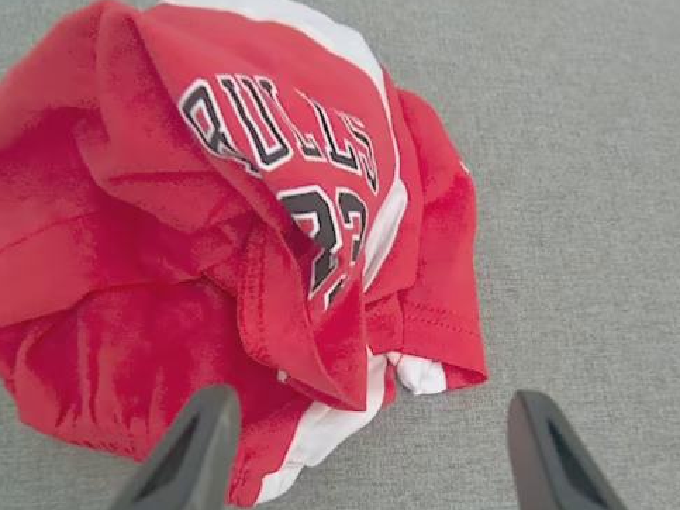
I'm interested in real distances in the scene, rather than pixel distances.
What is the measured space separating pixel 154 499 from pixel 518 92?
0.251 meters

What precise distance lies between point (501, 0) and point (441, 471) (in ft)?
0.725

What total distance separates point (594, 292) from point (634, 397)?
0.135 ft

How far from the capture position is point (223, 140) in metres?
0.112

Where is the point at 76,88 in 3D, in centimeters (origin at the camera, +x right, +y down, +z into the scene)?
(-5.1, -3.2, 14.1)

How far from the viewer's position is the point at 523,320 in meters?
0.239

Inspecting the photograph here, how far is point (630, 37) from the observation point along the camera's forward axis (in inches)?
12.64

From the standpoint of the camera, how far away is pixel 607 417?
22.3 centimetres

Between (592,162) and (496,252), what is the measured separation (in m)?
0.060

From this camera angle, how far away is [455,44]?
305 millimetres

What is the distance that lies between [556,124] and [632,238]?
0.188 feet

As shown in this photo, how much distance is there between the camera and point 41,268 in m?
0.142

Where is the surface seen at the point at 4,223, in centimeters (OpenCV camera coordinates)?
(-6.9, -0.6, 14.6)

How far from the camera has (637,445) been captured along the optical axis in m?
0.218

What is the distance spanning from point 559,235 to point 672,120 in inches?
3.30

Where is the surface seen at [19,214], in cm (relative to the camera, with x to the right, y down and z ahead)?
(-6.6, -0.8, 14.8)

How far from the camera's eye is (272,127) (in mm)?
119

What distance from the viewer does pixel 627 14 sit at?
332 mm
